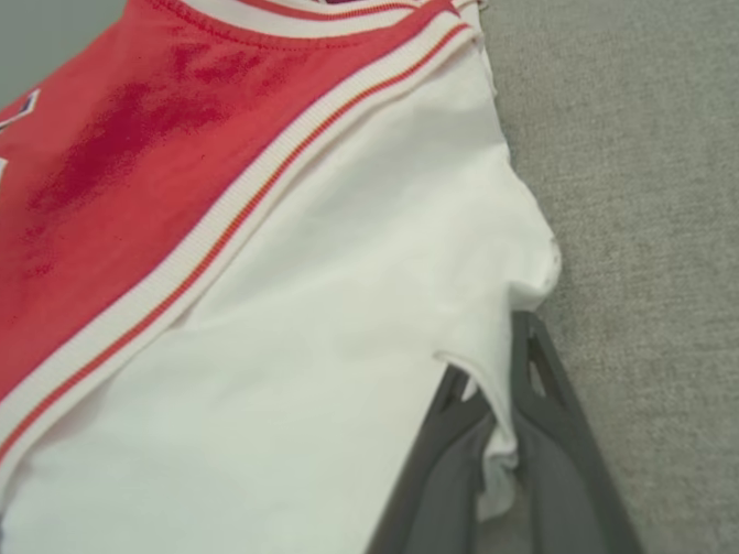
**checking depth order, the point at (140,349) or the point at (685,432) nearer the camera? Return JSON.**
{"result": "point at (685,432)"}

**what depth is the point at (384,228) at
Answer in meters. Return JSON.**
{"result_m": 0.142}

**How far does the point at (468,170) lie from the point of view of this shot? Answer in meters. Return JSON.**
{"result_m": 0.143}

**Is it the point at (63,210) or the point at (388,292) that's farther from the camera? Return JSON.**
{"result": "point at (63,210)"}

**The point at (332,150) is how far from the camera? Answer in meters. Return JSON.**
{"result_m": 0.146}

